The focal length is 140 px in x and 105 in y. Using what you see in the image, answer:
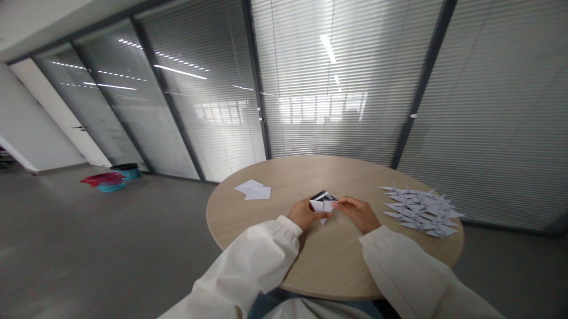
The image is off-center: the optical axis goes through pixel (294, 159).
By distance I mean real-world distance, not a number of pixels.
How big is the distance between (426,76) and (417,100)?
0.156m

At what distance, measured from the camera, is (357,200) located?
1.100 ft

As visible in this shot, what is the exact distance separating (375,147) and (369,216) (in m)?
1.867

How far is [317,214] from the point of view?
0.334m

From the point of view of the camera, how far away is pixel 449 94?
87.9 centimetres

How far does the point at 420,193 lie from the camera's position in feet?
1.621

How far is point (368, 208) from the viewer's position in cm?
31.7

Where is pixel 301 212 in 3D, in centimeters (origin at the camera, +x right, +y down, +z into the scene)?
(1.6, 16.0, 32.2)

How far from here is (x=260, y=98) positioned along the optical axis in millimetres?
1184

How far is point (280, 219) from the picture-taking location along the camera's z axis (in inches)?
12.39

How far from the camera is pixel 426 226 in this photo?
0.351 metres

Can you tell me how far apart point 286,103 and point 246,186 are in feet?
23.400

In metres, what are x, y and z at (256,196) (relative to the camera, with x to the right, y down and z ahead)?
(-0.137, 0.177, 0.513)

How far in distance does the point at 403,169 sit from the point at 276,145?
1.129m

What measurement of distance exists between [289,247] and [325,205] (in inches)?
5.48

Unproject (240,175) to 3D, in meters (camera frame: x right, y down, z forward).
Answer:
(-0.269, 0.101, 0.715)

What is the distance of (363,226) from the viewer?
0.284 metres
